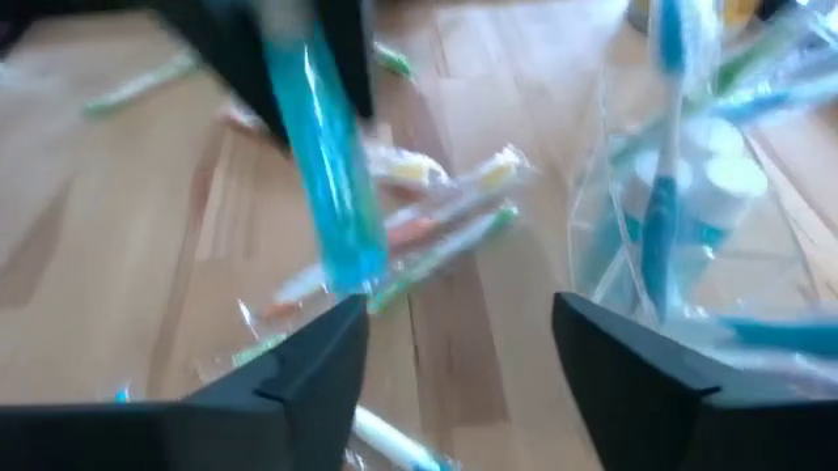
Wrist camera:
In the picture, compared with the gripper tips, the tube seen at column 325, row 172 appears higher.
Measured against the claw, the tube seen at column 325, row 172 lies left.
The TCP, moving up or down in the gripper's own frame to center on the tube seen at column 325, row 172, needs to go 3.1 centimetres up.
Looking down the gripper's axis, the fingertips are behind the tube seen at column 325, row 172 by 2.1 centimetres.
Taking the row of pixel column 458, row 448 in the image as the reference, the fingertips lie above it.
